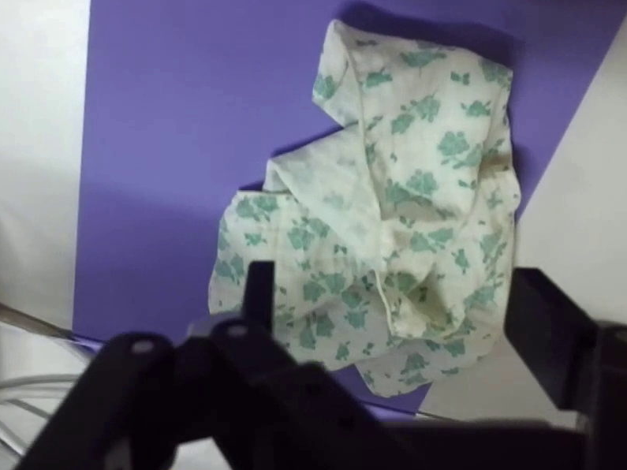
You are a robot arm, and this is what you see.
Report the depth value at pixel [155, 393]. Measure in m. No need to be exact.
0.10
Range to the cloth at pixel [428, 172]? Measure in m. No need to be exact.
0.32
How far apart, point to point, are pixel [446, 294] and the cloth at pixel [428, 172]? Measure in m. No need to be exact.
0.08
